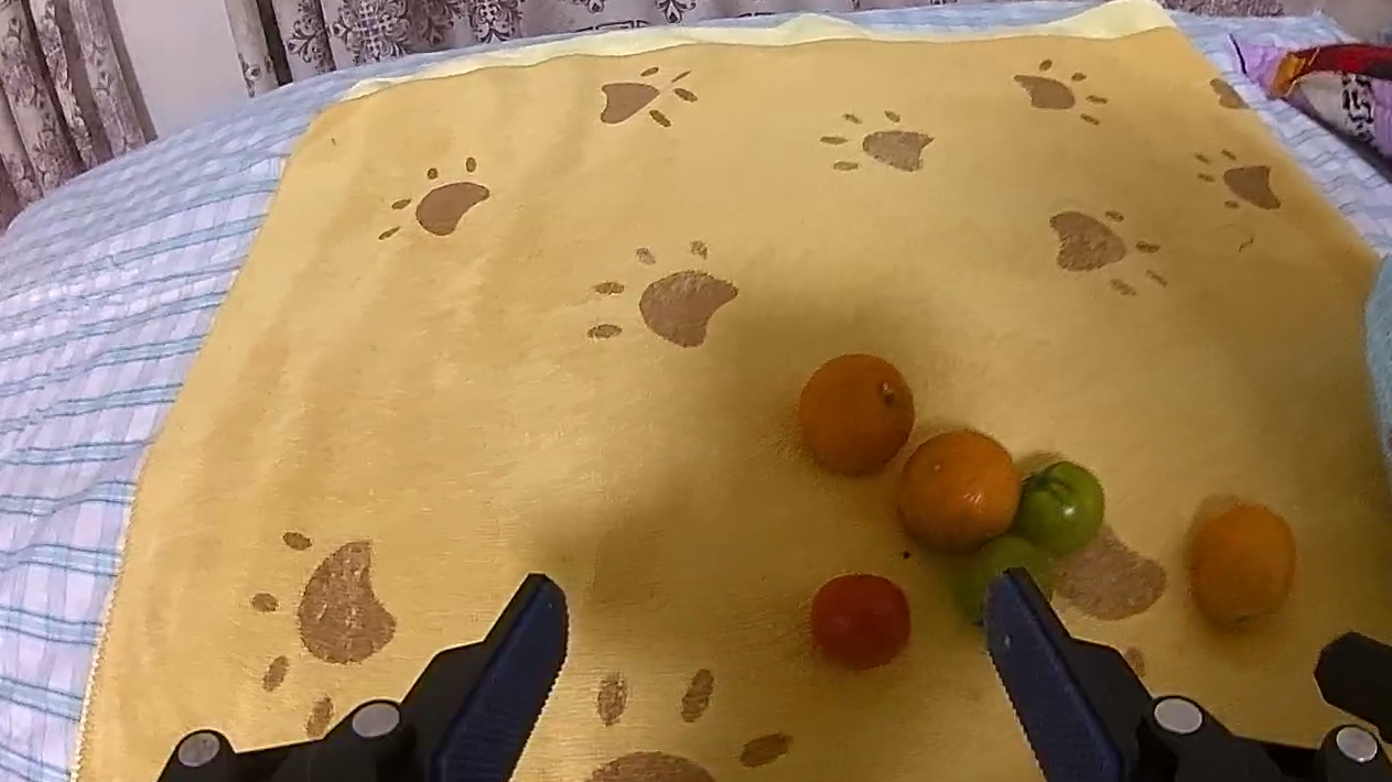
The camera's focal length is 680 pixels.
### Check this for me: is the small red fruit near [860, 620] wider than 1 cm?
yes

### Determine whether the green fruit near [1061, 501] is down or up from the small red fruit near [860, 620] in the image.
up

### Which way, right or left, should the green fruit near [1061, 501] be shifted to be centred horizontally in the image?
left

